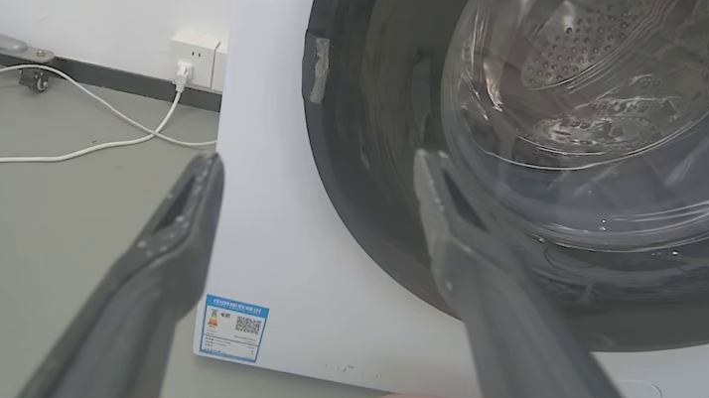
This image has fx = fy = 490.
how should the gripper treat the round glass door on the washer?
gently, don't knock or scratch it
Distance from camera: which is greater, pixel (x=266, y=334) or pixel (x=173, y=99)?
pixel (x=173, y=99)
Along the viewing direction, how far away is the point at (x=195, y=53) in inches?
39.3in
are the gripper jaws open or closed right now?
The jaws are open with a wide gap between them.
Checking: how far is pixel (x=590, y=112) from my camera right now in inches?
16.9in
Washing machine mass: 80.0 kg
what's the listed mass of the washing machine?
It's listed at 80.0 kg.
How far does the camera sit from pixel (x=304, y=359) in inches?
24.1in
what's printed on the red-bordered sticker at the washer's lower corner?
border's blue, not red; it has a QR code and small text
